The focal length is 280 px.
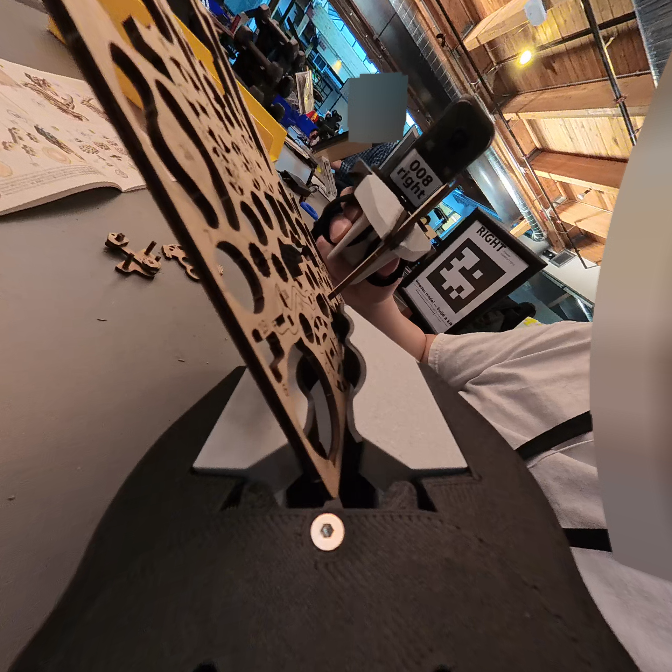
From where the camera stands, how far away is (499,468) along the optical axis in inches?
2.52

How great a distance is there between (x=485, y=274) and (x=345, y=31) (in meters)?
6.493

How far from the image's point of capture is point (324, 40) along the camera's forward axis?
4.907m

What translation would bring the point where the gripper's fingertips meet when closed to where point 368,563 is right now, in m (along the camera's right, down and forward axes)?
(0.006, 0.052, -0.106)

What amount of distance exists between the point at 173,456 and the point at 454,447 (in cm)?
6.8

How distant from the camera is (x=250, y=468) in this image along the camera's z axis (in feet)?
0.211

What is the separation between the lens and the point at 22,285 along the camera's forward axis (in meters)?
0.152

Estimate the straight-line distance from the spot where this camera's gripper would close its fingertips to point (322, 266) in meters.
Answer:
0.024

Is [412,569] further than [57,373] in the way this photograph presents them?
No

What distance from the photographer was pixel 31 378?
5.13 inches

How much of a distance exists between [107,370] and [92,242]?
0.108 meters

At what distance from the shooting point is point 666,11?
1.609 metres

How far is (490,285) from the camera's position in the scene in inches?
27.96

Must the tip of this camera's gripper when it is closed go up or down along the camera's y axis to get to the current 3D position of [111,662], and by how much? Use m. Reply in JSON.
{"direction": "down", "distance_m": 0.058}

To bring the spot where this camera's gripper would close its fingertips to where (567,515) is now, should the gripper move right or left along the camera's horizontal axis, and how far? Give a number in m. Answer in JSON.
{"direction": "right", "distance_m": 0.198}

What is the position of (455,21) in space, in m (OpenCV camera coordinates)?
(1.775, -4.683, 4.198)

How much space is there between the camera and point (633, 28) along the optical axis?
2623 millimetres

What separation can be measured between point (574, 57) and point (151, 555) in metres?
5.524

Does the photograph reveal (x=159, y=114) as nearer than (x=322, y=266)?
Yes

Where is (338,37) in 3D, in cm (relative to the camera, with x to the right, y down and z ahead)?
(5.1, -514.7, 486.9)

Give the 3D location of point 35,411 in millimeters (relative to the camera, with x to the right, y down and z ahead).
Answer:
(-132, 33, 124)

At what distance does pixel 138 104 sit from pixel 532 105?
227.81 inches

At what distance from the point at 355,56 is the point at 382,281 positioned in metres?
6.836

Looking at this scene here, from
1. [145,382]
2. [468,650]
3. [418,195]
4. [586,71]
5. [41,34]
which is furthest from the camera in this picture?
[586,71]

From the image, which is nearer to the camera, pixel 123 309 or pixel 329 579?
pixel 329 579

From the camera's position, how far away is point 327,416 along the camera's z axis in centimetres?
9.6

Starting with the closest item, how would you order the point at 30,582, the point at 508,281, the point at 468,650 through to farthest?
the point at 468,650 < the point at 30,582 < the point at 508,281
